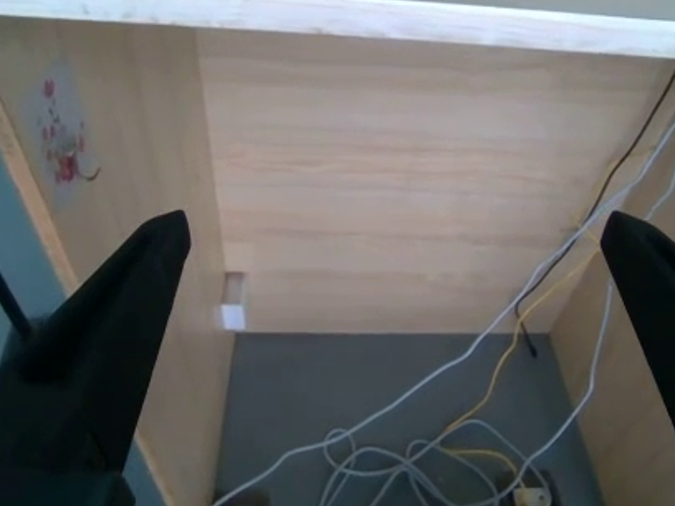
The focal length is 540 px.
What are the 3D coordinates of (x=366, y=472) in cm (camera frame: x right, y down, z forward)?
(5.8, 43.3, 106.3)

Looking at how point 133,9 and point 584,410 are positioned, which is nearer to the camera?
point 133,9

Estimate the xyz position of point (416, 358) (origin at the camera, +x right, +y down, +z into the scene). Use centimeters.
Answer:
(17.7, 23.9, 121.1)

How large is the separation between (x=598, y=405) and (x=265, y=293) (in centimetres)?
71.4

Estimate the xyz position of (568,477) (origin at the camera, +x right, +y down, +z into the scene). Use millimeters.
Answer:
(469, 457, 1080)

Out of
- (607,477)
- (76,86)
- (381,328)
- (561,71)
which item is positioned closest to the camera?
(76,86)

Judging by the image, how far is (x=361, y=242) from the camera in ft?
3.411

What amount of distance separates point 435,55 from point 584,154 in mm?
335

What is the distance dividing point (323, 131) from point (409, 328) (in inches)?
22.59

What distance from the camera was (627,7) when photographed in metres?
0.226

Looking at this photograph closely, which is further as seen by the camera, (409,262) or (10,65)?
(409,262)

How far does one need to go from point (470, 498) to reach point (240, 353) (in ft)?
1.829

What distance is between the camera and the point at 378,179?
36.67 inches

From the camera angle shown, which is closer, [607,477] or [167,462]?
[167,462]

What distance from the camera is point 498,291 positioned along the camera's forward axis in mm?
1176

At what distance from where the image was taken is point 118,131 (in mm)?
463

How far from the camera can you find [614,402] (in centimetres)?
102.5

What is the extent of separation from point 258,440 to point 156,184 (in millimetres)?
676

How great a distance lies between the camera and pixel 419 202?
975 mm

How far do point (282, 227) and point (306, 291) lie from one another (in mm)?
193

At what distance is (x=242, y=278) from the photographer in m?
1.072

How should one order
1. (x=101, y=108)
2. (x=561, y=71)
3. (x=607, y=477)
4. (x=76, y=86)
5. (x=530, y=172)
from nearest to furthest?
(x=76, y=86) < (x=101, y=108) < (x=561, y=71) < (x=530, y=172) < (x=607, y=477)

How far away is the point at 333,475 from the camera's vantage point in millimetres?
1056
